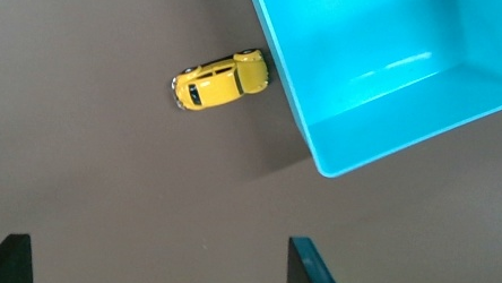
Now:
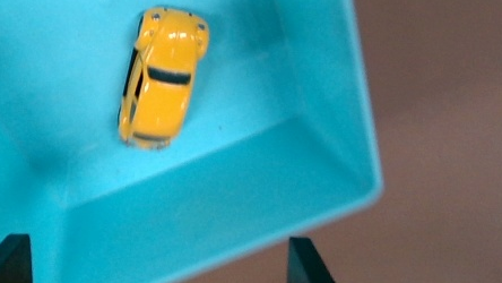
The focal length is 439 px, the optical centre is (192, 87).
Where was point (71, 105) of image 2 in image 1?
[317, 48]
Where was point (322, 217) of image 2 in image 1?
out of view
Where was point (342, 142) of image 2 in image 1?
out of view
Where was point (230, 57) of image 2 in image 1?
[421, 17]
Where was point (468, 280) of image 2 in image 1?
out of view
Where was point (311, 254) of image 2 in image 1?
on the gripper
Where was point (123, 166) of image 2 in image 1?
[343, 97]
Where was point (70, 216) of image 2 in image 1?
[307, 131]
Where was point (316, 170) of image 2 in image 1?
[491, 87]
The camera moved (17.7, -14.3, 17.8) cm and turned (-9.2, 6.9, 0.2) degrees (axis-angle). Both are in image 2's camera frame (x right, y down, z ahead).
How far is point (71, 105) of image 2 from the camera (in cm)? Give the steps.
Same point in image 1: (317, 48)
Lens distortion: small
With the camera's turn undone = (317, 48) rotated by (9.2, -6.9, -0.2) degrees = (264, -23)
Parallax in x = 264 − 71 = 193 px
Pixels from centre = 264 − 192 = 72 px
Depth = (focal length × move right − pixels from centre × move ahead) / parallax = (439 × 17.7 − 72 × 17.8) / 193 = (7770.3 − 1281.6) / 193 = 6488.7 / 193 = 33.6 cm
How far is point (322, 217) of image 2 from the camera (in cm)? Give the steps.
Same point in image 1: out of view, so can't triangulate
Depth ≈ 29.5 cm
